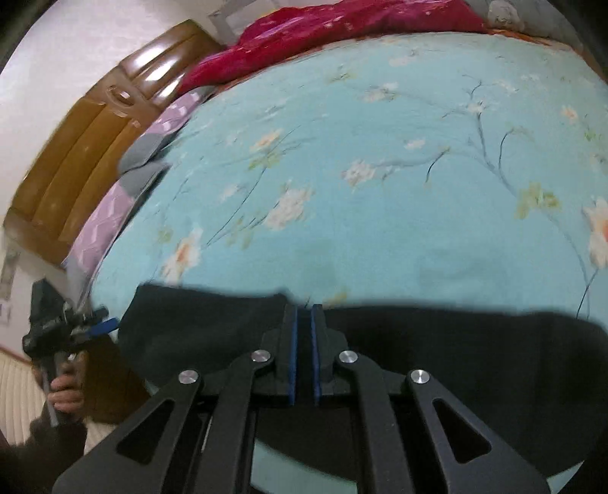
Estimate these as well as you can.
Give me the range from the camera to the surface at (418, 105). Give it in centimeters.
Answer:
27.8 cm
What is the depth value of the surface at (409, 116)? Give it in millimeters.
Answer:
276 mm
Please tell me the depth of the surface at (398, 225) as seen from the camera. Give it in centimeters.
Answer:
21.5 cm
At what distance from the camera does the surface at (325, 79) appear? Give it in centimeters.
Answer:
44.1 cm
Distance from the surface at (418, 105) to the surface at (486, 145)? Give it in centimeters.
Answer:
13.3 cm
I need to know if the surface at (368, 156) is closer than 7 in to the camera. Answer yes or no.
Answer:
no
